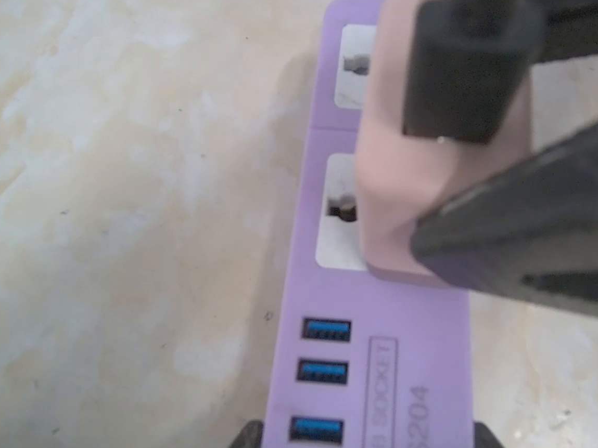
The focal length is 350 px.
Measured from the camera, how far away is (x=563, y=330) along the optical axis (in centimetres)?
9.9

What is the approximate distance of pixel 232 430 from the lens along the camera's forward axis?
0.337 ft

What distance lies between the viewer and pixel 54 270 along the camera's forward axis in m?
0.126

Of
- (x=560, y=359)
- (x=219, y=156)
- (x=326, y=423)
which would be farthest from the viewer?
(x=219, y=156)

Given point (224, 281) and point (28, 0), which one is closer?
point (224, 281)

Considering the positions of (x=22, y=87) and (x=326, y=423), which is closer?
(x=326, y=423)

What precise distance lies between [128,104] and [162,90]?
0.014 meters

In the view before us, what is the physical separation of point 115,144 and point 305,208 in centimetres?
8.8

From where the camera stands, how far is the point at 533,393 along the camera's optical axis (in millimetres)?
95

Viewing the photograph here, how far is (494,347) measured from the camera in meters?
0.100

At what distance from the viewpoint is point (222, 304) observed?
116 mm

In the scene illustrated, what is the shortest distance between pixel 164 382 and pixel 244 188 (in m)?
0.062

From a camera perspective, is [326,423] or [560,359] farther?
[560,359]

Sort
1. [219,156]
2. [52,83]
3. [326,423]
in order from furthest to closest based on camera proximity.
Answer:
1. [52,83]
2. [219,156]
3. [326,423]

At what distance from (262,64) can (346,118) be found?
65 millimetres

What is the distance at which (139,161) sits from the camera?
137 millimetres

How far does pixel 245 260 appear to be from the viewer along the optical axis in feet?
0.392

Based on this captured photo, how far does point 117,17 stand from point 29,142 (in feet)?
0.204

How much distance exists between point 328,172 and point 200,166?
0.195 feet

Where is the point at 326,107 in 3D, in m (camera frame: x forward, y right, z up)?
(0.101, 0.008, 0.032)

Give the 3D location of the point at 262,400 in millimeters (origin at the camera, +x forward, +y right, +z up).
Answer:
(104, -10, -48)

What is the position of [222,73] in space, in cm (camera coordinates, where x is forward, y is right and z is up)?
(14.7, -3.0, 5.7)

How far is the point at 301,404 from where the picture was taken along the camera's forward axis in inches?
3.02
